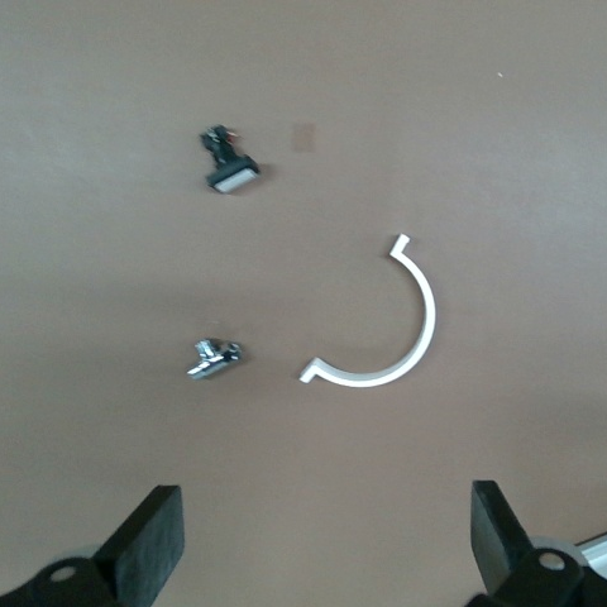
The button: still ahead of the fingertips after they advance 0.8 meters in the direction they face? True or false?

False.

Left or right: where is the button relative to the jaws? Tell me briefly.

Confirmed: left.

